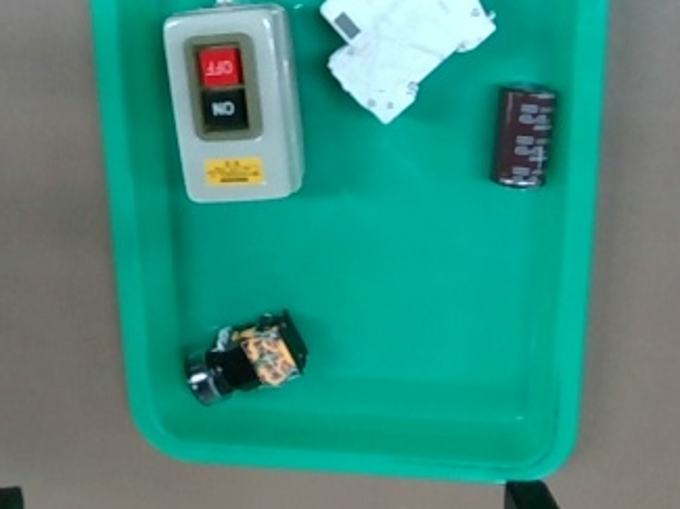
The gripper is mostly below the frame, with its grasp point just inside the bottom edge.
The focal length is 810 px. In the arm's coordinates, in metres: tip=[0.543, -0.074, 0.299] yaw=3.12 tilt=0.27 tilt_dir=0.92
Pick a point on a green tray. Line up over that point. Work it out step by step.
Green tray: at (432, 283)
Spot straight below the gripper: (389, 142)
Gap right in the picture ≈ 0.026 m
Gap up in the picture ≈ -0.082 m
Picture right, in the arm's axes = (cos(yaw), sin(yaw)) = (cos(3.12), sin(3.12)) = (-1.000, 0.022)
Picture up, in the arm's axes = (-sin(yaw), cos(yaw)) = (-0.022, -1.000)
Move = gap right × picture right + gap up × picture up = 0.026 × (-1.000, 0.022) + (-0.082) × (-0.022, -1.000) = (-0.024, 0.083) m
Goal = tip + move = (0.543, -0.074) + (-0.024, 0.083) = (0.519, 0.009) m
Length of the move = √((-0.024)² + 0.083²) = 0.086 m
Lined up to begin with (within 0.02 m)? 0.086 ≥ 0.02, so no
